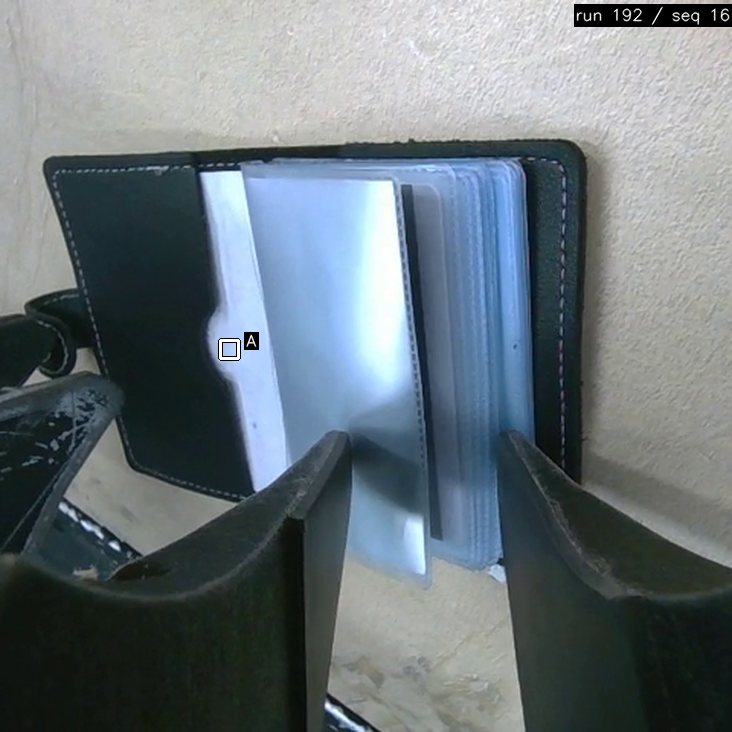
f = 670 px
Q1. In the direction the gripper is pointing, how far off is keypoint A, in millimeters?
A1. 39

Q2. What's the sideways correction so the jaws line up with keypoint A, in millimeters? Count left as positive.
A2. 54

